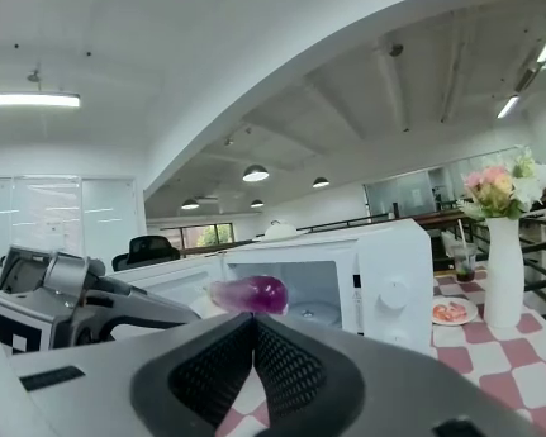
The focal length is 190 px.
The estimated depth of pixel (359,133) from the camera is 172.1 in.
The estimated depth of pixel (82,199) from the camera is 89.6 in.
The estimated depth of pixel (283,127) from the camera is 155.9 in.
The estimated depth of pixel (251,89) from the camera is 53.5 in.
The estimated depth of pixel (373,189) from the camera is 208.9 in.
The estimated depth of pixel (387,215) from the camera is 202.0 in.
